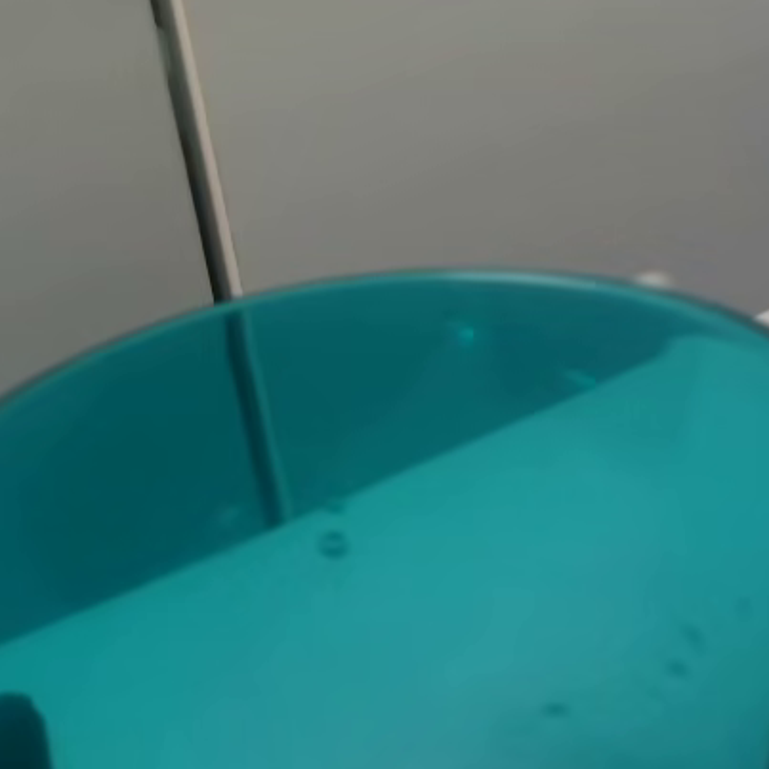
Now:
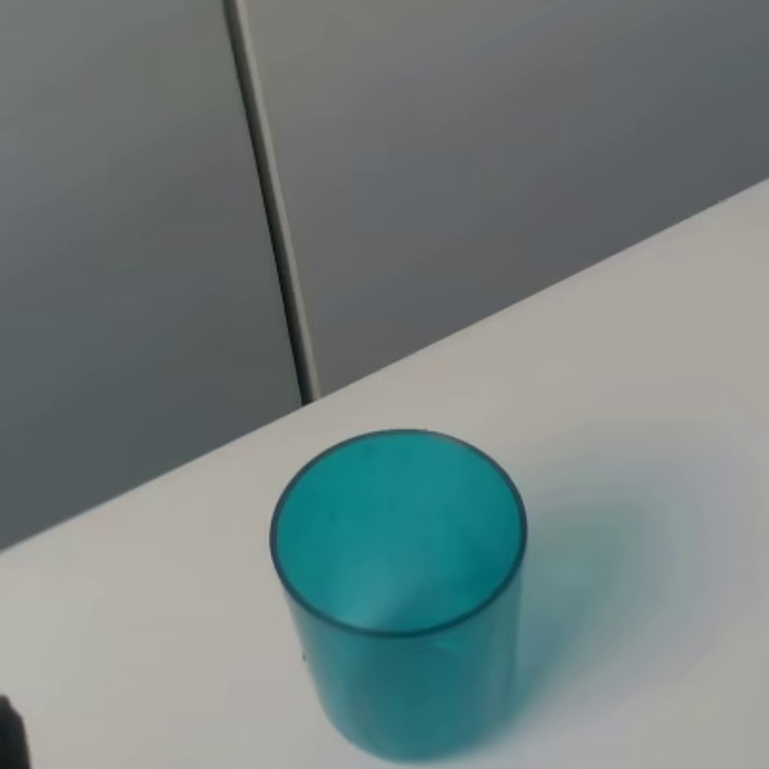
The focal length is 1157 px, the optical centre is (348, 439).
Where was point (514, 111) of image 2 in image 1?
[574, 184]
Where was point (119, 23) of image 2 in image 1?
out of view
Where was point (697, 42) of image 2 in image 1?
out of view
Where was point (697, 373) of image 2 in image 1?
out of view
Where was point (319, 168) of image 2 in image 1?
[286, 249]
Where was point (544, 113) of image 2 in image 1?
[617, 193]
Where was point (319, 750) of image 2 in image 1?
out of view
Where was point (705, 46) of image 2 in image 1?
out of view
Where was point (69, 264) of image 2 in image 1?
out of view
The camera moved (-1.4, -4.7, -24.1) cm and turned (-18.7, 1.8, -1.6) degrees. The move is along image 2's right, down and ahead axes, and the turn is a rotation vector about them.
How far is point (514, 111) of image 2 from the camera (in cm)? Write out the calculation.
Match in image 1: (574, 184)
Lens distortion: small
Corrected for the turn = (574, 184) rotated by (18.7, -1.8, 1.6) degrees = (579, -249)
Parallax in y = -249 − 111 = -360 px
Pixels from centre = -249 − 439 = -688 px
Depth = (focal length × move down − pixels from centre × move ahead) / parallax = (1157 × (-4.7) − (-688) × (-24.1)) / (-360) = (-5437.9 − 16580.8) / (-360) = -22018.7 / (-360) = 61.2 cm
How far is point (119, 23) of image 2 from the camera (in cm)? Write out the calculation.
Match in image 1: out of view, so can't triangulate
Depth ≈ 48.0 cm
